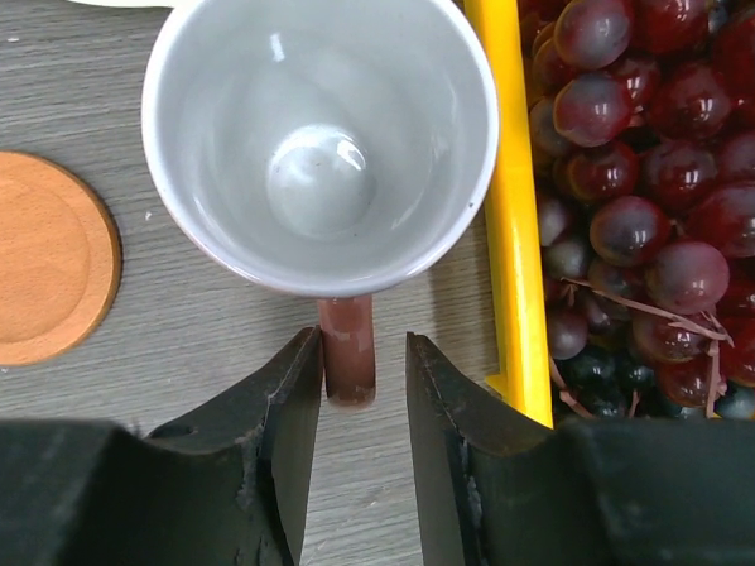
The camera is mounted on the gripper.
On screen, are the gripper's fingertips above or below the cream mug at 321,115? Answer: The gripper's fingertips appear below the cream mug at 321,115 in the photo.
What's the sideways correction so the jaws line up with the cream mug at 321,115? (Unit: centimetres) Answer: 1.2 centimetres left, more or less.
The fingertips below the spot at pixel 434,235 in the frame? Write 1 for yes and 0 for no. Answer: 1.
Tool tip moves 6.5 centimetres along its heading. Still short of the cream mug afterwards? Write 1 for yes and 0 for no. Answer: 0
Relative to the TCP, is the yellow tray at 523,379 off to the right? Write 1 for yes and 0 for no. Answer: 1
